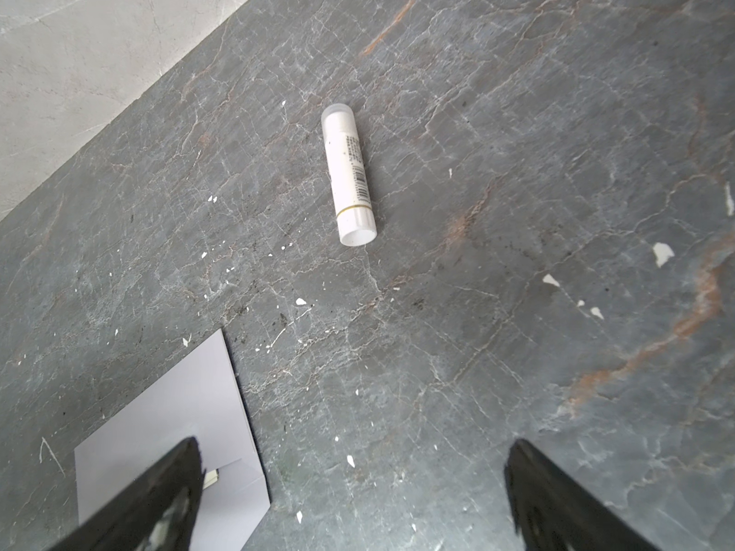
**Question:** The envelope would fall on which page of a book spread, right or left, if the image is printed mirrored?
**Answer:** right

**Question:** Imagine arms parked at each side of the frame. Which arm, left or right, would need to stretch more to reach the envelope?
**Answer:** right

